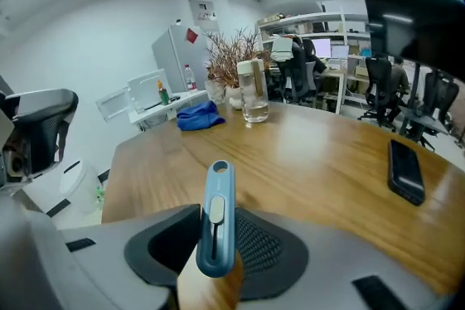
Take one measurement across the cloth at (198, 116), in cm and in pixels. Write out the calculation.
Physical span ≈ 14.6 cm
Edges: (177, 124), (217, 111)
Apparent span = √((217 - 177)² + (124 - 111)²) = 42 px
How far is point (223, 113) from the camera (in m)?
0.456
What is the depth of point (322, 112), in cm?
31.7
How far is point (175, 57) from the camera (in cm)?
118.4
